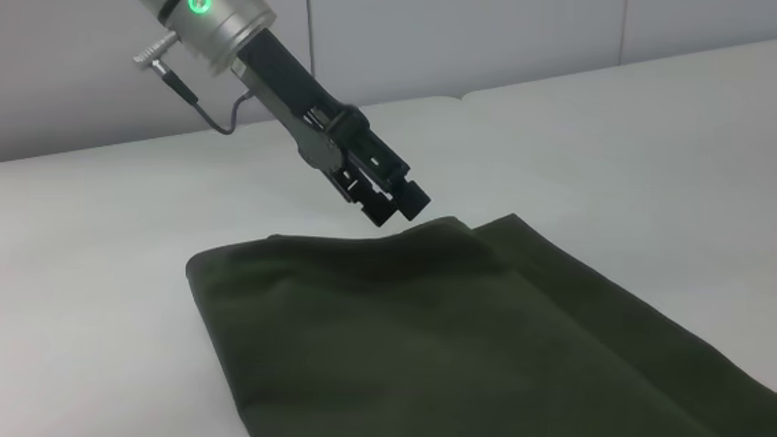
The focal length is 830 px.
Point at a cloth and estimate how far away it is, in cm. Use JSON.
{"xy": [444, 368], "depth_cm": 46.6}
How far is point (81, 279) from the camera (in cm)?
58.5
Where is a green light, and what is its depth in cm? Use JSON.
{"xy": [201, 0], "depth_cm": 49.6}
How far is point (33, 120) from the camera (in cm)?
82.8
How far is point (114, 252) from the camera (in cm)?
62.1
